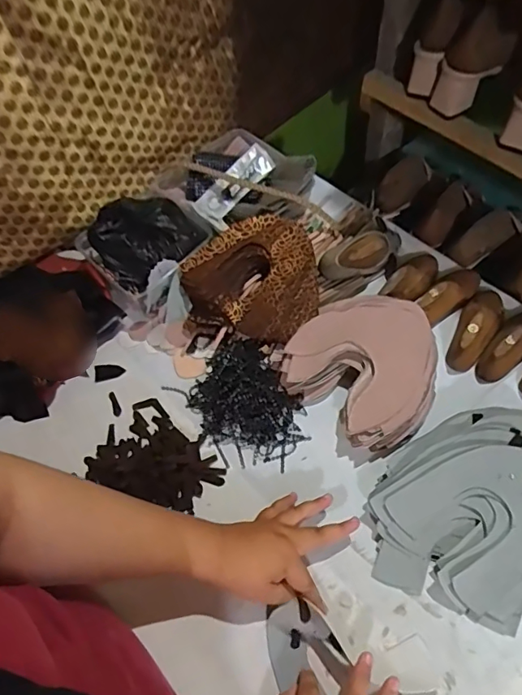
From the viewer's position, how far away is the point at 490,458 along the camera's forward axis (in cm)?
56.5

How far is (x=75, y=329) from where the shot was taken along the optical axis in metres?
0.768

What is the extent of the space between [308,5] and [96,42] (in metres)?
0.402

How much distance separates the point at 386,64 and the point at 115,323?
2.068 ft

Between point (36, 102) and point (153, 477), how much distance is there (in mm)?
527

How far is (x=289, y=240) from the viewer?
0.737 meters

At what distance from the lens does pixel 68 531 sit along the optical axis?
1.319 ft

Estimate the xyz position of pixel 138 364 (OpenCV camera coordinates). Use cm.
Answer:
(-18.0, 2.9, 74.2)

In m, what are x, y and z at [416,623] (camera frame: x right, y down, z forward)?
(0.169, 0.303, 0.525)

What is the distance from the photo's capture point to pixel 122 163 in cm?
86.6

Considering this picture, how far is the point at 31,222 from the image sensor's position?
0.805 meters

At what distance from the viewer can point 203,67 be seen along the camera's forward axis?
87.3 cm

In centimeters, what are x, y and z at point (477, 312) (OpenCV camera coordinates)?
(28.7, -4.2, 69.2)

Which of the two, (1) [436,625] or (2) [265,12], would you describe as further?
(2) [265,12]

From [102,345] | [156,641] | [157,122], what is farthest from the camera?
[157,122]

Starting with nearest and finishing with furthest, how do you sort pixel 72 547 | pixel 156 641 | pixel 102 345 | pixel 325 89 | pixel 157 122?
pixel 72 547, pixel 156 641, pixel 102 345, pixel 157 122, pixel 325 89

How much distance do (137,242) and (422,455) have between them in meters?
0.479

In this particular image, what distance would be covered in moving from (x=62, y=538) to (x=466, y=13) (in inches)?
32.76

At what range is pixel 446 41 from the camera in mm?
794

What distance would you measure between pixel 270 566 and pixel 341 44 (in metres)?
1.005

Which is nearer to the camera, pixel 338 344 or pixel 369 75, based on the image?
pixel 338 344

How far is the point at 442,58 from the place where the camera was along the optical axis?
79.2 centimetres
